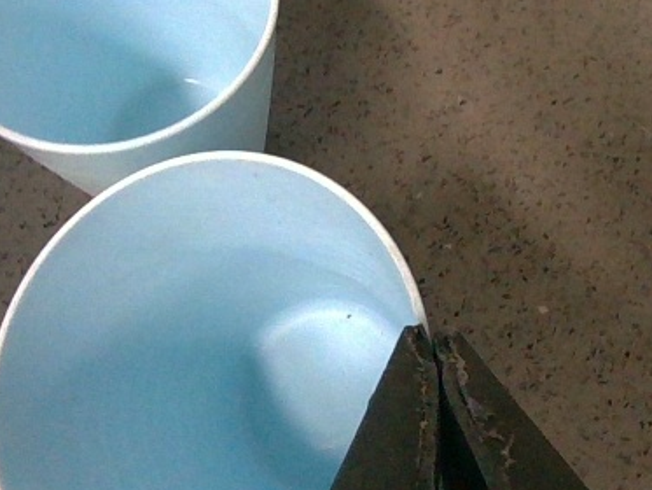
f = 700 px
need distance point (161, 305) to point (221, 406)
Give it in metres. ~0.040 metres
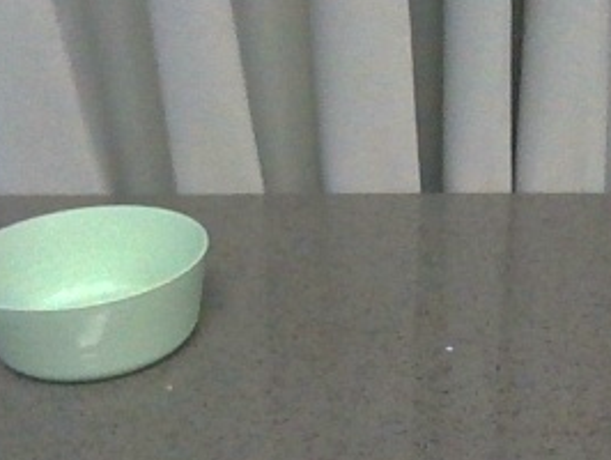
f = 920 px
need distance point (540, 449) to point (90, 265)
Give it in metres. ~0.273 metres
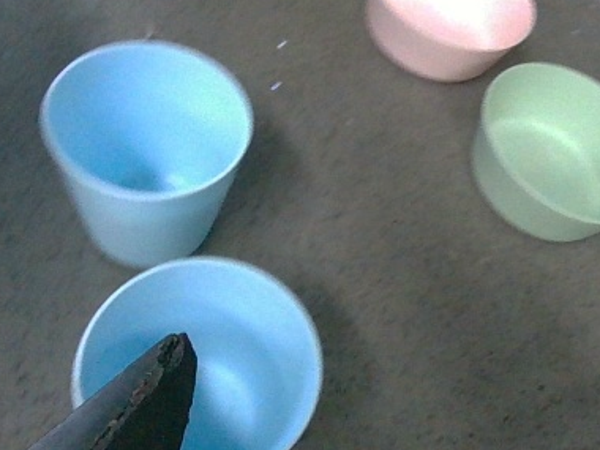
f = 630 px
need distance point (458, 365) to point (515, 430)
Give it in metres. ~0.042 metres
